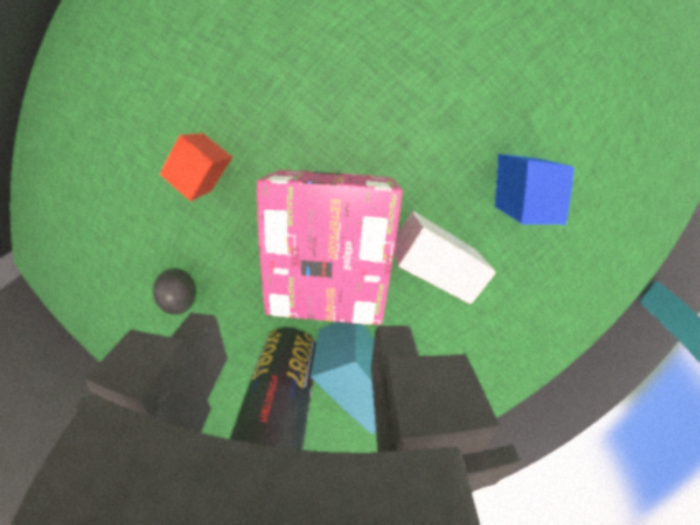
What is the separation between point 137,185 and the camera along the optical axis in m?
0.188

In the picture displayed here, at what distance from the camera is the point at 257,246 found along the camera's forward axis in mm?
213

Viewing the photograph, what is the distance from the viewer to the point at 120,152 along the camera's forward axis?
17.4 cm

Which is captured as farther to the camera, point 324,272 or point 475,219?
point 475,219

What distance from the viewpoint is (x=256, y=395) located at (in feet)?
0.564

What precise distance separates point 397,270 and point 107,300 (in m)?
0.351

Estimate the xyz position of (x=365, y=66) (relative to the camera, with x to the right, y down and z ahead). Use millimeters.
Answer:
(11, -133, 152)

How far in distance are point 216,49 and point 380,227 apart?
0.181 metres

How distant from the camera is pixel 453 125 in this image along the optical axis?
0.167 meters

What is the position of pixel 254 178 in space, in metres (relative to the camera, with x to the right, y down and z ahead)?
(-0.071, -0.063, 0.189)

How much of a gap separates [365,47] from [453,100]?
2.80 inches

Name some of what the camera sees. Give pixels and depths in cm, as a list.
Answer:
- box (327,244): 16.0 cm
- can (278,391): 17.7 cm
- block (440,259): 16.9 cm
- cube (194,164): 15.1 cm
- ball (174,291): 19.3 cm

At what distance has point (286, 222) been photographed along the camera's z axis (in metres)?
0.154

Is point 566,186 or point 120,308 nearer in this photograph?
point 566,186

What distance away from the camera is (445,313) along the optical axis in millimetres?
238

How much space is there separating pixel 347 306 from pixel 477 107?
0.558 feet

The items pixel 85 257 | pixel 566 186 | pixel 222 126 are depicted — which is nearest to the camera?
pixel 566 186

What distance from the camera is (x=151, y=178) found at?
0.611 ft
